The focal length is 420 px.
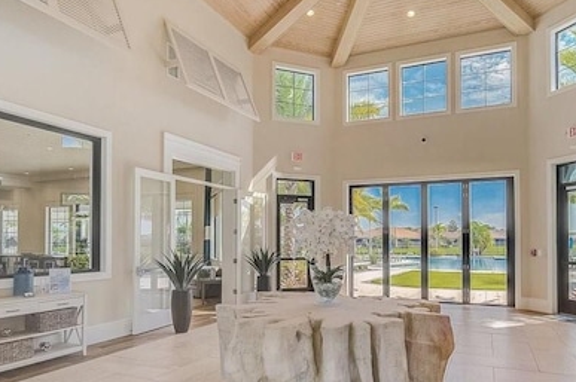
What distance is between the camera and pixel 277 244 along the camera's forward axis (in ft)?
28.1

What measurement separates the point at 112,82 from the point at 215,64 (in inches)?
81.8

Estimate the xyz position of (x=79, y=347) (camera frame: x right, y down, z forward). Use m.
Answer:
(-2.19, 1.66, 4.47)

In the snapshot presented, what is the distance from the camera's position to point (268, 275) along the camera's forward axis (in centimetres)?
787

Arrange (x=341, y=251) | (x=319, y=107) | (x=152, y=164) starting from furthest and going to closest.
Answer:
(x=319, y=107) > (x=152, y=164) > (x=341, y=251)

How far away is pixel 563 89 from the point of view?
6826 millimetres

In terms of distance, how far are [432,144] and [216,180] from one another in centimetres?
421

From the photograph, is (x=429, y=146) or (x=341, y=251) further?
(x=429, y=146)

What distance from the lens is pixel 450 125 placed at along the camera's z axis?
8098 mm

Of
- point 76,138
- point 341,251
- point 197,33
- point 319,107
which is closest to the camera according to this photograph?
point 341,251

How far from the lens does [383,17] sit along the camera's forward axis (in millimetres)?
7962

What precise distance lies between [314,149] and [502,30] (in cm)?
409

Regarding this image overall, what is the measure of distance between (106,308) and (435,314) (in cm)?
399

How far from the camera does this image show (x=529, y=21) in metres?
7.46

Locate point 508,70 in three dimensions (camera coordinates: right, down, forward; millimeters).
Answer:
(4096, -2204, 7893)

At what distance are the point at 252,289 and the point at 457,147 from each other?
15.5 feet

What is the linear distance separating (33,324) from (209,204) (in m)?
4.63

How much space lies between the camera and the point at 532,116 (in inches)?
293

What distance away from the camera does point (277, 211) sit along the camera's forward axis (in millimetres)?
8710

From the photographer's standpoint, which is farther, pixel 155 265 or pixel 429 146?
pixel 429 146

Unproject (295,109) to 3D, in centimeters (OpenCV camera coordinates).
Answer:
(18, -166, 905)

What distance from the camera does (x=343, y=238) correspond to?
11.0 ft

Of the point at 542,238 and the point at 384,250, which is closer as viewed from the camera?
the point at 542,238
